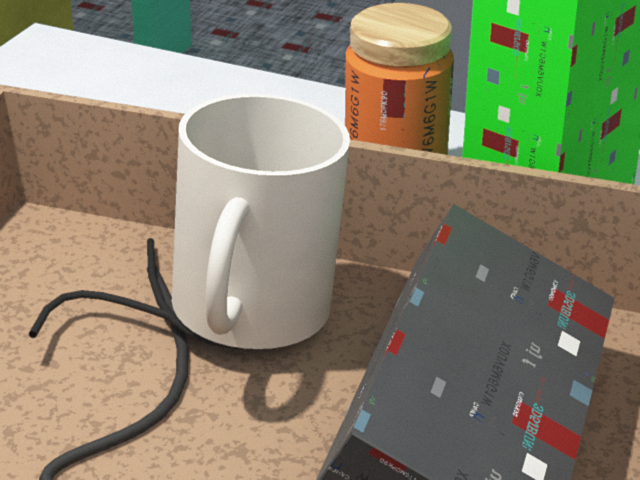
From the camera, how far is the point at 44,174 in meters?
0.82

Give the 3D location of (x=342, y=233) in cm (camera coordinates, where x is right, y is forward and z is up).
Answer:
(1.2, 78.3, 0.4)

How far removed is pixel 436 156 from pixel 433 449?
0.22 m

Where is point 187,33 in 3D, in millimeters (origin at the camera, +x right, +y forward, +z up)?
(-283, 3068, 441)

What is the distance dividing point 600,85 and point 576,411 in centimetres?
20.0

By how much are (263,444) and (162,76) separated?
38.8 cm

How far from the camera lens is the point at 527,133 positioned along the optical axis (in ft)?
2.44

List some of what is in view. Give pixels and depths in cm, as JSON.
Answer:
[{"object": "mug", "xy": [257, 219], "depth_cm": 66.0}]

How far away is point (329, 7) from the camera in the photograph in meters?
3.28

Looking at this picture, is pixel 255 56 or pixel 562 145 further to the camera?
pixel 255 56

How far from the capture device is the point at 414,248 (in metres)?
0.77

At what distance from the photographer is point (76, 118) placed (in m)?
0.80

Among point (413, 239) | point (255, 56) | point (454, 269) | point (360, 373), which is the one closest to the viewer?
point (454, 269)

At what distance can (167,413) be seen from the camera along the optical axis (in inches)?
26.76

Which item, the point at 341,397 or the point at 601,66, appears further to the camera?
the point at 601,66

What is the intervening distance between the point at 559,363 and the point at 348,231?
177 mm

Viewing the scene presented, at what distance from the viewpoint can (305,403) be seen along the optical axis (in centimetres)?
68.9

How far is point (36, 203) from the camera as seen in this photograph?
83.8 centimetres
